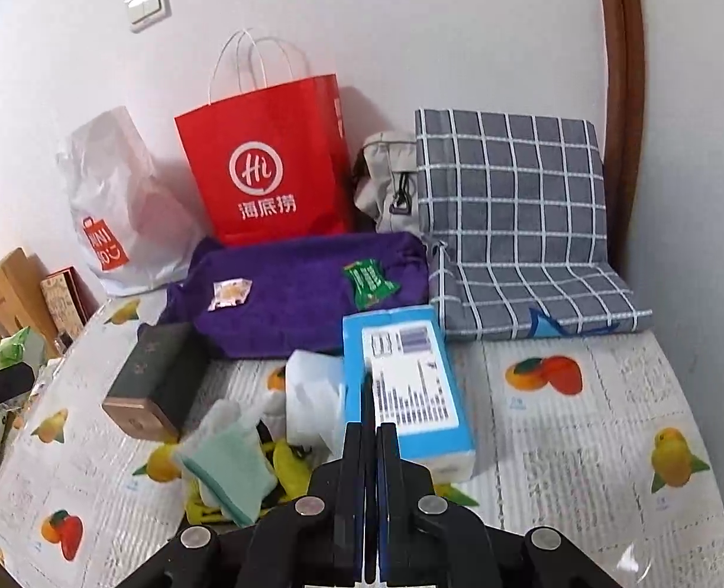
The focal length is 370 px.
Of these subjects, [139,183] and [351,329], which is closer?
[351,329]

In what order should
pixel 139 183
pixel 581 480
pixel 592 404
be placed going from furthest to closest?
1. pixel 139 183
2. pixel 592 404
3. pixel 581 480

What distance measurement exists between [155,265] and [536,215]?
22.96 inches

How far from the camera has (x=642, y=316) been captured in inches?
13.07

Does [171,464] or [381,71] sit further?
[381,71]

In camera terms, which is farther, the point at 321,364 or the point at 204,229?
the point at 204,229

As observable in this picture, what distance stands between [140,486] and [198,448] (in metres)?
0.131

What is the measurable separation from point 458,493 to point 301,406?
145 mm

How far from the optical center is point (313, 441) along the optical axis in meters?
0.278

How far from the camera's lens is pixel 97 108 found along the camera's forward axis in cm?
53.2

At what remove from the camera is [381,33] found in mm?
477

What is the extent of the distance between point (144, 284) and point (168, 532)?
447 millimetres

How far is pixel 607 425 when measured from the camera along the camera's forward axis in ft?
0.867

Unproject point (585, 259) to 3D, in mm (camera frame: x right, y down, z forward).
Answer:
(311, -57, 442)

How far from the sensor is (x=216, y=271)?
0.548m

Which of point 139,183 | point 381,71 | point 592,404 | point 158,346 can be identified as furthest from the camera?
point 381,71

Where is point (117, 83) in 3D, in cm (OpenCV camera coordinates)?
(-47.5, -43.4, 50.6)

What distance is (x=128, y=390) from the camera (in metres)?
0.303

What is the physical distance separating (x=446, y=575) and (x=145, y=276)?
24.82 inches

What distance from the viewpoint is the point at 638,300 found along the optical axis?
34.9 cm

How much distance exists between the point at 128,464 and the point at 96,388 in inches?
6.64

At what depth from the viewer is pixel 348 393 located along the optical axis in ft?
0.905

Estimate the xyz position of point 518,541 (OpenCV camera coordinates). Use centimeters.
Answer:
(3.1, 4.8, 5.5)
